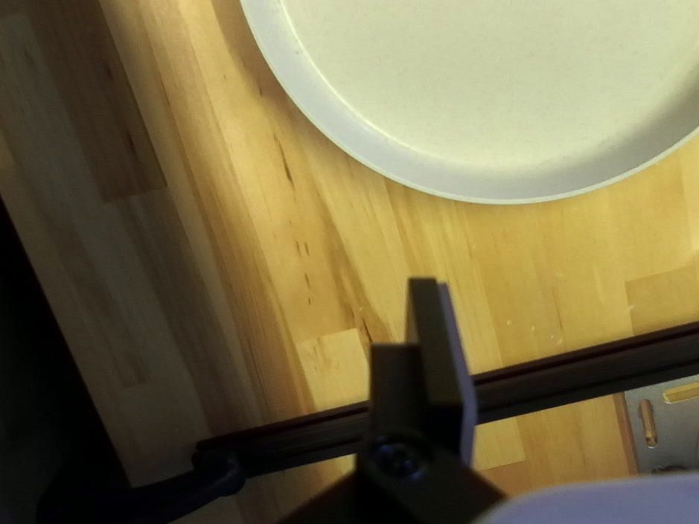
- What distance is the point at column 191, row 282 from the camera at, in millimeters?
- Estimated at 413 mm.
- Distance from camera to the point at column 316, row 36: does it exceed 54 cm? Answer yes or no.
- No
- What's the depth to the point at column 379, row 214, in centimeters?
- 40.0 cm, roughly.
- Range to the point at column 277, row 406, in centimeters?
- The point at column 277, row 406 sits about 43.3 cm away.
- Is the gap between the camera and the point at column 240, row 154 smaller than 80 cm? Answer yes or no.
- Yes
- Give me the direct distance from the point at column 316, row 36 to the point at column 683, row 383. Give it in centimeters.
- Roughly 26.0 cm in a straight line.
